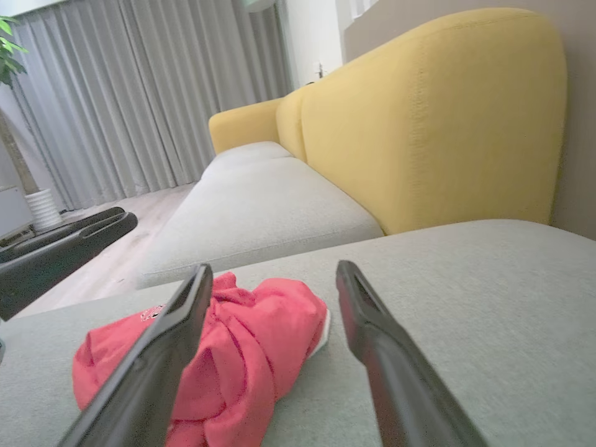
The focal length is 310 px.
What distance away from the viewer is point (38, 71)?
3041 millimetres

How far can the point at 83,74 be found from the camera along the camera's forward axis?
3130mm

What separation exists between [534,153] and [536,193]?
0.08 metres

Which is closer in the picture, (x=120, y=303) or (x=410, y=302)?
(x=410, y=302)

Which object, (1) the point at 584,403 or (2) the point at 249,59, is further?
(2) the point at 249,59

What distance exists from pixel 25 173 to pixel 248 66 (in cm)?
248.3

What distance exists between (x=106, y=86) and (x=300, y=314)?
3.92 meters

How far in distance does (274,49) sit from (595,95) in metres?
3.37

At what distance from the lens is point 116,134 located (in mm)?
3346

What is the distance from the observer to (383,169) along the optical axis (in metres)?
0.67

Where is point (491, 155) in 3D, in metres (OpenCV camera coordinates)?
(0.339, -0.118, 0.577)

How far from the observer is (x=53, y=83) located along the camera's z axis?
3.09 metres

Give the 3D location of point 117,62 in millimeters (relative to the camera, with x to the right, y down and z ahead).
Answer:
(-1890, -1695, 3161)

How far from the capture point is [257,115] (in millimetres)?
2721

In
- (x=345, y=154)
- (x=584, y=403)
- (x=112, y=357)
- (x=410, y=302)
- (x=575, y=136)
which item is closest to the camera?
(x=584, y=403)

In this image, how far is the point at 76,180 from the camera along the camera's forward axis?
11.137 feet

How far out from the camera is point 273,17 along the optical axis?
130.44 inches

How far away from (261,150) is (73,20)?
2711 millimetres

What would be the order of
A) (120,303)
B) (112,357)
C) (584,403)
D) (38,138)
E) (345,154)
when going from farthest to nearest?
(38,138) > (345,154) > (120,303) > (112,357) > (584,403)

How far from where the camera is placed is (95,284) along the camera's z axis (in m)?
1.40

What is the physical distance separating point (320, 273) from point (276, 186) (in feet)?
1.95

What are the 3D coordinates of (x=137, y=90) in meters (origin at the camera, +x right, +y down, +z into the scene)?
(-1.732, -1.440, 3.269)

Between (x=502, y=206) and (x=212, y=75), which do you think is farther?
(x=212, y=75)
